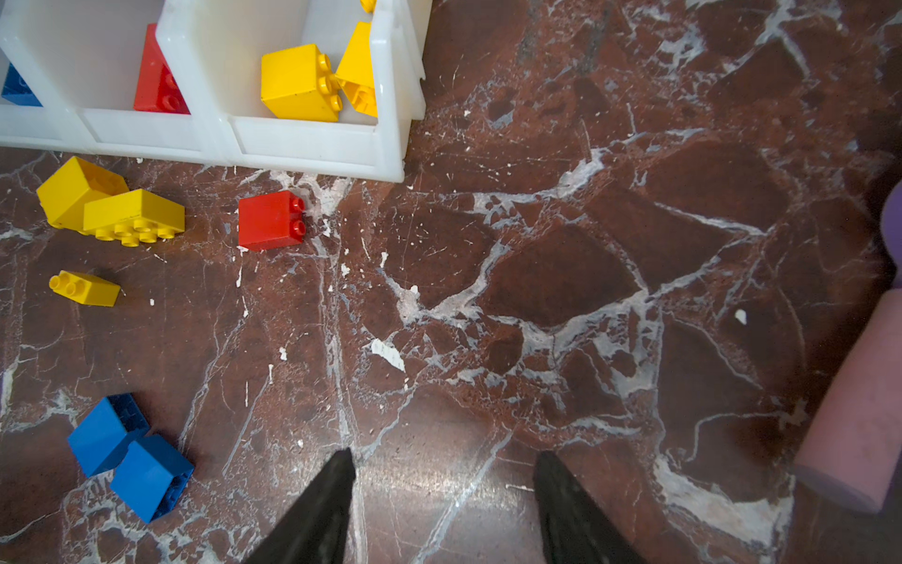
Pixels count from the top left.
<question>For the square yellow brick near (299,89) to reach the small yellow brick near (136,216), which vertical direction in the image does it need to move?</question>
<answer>Down</answer>
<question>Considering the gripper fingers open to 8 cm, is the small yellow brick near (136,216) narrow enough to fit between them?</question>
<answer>Yes</answer>
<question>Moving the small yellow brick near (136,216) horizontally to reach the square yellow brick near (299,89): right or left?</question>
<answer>Right</answer>
